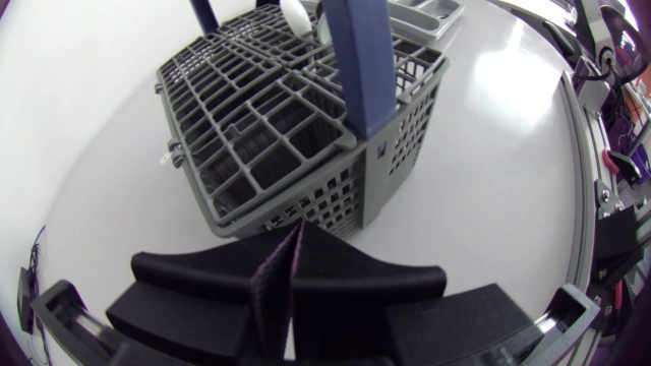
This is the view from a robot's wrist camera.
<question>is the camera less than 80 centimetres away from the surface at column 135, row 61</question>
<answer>Yes.</answer>
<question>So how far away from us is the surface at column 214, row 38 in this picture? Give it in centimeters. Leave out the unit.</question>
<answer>16.7</answer>
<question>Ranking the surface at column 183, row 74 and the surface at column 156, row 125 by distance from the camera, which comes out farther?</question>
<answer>surface at column 156, row 125</answer>
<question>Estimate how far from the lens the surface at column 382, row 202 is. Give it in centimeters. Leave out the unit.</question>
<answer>17.1</answer>
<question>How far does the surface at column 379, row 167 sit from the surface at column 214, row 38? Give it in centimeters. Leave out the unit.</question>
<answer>17.5</answer>
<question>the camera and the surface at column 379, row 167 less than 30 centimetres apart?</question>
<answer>Yes.</answer>
